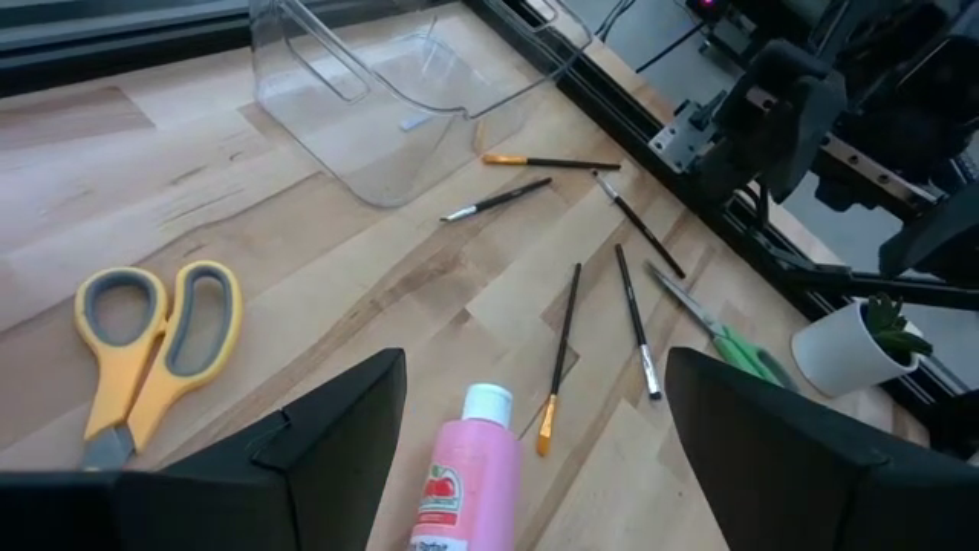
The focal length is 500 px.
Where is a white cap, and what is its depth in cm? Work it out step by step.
Position in the image: (487, 404)
Edges: (465, 398), (510, 408)
Size in the image = sqrt((510 - 465)^2 + (408 - 398)^2) = 46 px
Physical size: about 2.5 cm
Depth = focal length * physical size / size in the image = 500 * 2.5 / 46 = 27.2 cm
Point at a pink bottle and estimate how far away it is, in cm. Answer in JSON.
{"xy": [464, 522], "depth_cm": 22.8}
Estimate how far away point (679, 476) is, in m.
0.36
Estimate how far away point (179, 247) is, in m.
0.28
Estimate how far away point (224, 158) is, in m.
0.33
